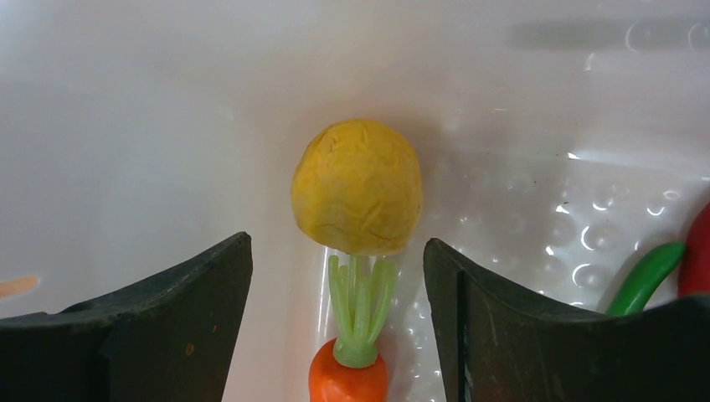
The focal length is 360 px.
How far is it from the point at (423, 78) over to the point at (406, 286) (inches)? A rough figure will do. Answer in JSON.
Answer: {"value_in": 4}
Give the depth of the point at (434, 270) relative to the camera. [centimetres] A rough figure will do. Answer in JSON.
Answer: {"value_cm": 13}
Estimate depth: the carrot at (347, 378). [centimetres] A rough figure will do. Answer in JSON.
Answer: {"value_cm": 17}
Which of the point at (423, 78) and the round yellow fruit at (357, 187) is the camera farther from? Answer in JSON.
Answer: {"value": "point at (423, 78)"}
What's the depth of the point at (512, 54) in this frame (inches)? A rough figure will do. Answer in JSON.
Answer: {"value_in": 6}
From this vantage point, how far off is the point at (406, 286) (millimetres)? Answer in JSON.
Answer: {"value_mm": 192}
